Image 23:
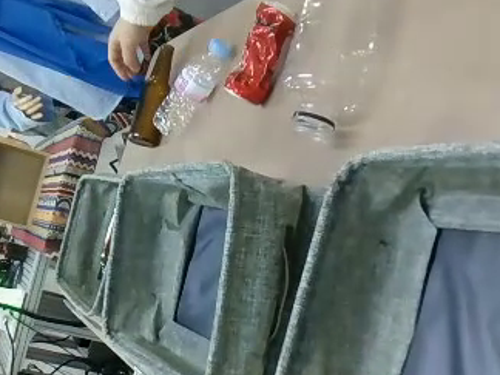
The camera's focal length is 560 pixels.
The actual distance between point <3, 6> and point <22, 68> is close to 15 centimetres.
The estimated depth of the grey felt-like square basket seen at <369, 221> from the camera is 42 centimetres.
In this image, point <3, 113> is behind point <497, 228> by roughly 106 centimetres.
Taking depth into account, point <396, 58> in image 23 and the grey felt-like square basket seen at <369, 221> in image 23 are 18 centimetres apart.
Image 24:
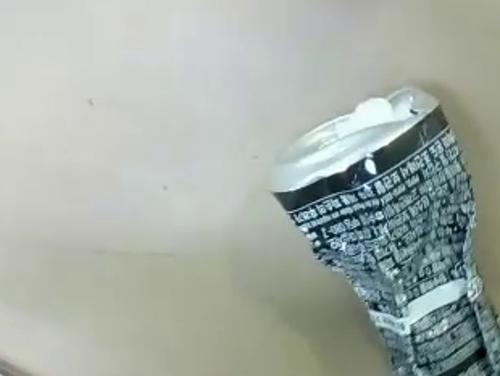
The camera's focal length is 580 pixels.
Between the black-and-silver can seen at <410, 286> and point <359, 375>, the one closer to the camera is the black-and-silver can seen at <410, 286>.
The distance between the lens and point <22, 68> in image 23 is 119 centimetres.
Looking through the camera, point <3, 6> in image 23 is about 111 centimetres away.
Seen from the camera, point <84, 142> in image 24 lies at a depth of 21 centimetres.
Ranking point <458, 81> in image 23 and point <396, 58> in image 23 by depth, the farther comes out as point <396, 58> in image 23.
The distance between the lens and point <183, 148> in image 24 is 20 centimetres.
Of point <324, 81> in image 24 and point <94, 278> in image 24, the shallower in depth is point <324, 81> in image 24.
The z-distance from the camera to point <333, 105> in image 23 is 57 centimetres.
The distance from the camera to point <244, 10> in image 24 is 19 centimetres.
